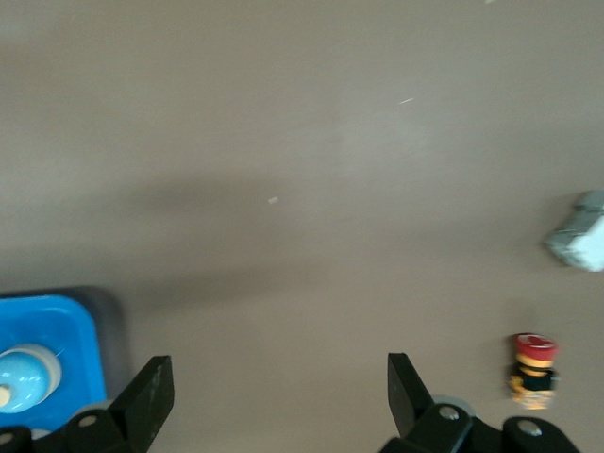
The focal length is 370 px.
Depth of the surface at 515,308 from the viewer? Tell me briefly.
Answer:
It's 0.410m away.
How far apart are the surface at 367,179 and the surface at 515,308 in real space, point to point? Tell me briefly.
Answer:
Straight line: 0.226m.
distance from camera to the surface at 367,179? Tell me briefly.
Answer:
Approximately 0.375m.
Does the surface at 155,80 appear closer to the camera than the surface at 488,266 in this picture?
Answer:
Yes
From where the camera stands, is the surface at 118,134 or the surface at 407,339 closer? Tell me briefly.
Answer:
The surface at 118,134, it seems.
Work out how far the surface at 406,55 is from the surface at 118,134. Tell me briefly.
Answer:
About 0.292m, straight-line.
